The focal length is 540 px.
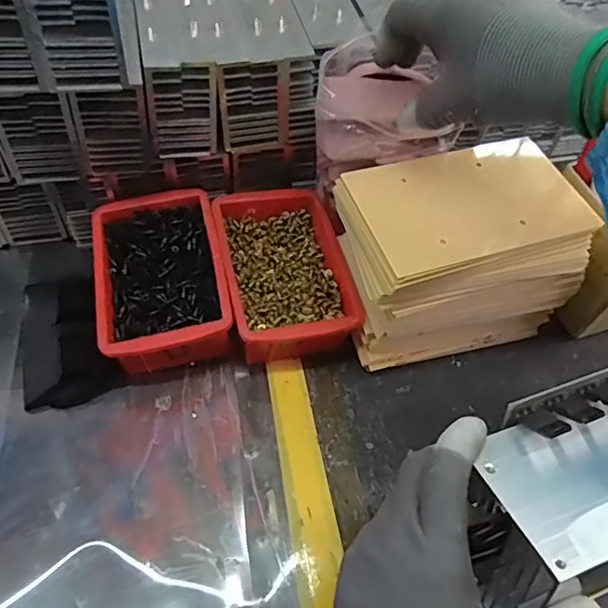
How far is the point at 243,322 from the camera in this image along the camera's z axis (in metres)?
0.401

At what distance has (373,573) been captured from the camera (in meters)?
0.272

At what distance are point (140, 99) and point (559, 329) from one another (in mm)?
398

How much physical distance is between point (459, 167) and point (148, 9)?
0.264 metres

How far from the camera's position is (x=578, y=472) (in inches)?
11.93

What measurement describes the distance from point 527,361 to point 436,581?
0.259 meters

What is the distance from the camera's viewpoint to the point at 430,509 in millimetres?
270

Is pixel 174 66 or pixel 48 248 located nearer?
pixel 174 66

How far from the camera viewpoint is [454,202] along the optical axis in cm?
39.8

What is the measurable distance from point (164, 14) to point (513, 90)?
0.269 meters

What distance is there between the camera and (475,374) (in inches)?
17.97

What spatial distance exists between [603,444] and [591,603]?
9.2 centimetres

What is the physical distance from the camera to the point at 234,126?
43.1 cm

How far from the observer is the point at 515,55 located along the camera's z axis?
28.3 centimetres

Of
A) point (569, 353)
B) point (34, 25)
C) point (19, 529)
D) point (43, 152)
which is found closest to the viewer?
point (34, 25)

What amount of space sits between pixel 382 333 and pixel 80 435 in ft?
0.773

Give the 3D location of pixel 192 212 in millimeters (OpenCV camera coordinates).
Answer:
(-96, -79, 467)

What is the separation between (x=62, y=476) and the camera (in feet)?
1.256

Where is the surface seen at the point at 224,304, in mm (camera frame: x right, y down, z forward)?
(-59, 0, 407)

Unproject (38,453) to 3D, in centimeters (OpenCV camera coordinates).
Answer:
(-19.2, 10.8, 39.3)

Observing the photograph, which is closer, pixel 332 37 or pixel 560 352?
pixel 332 37

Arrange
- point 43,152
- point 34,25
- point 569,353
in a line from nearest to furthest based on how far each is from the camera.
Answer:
point 34,25
point 43,152
point 569,353

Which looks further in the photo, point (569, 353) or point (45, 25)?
point (569, 353)
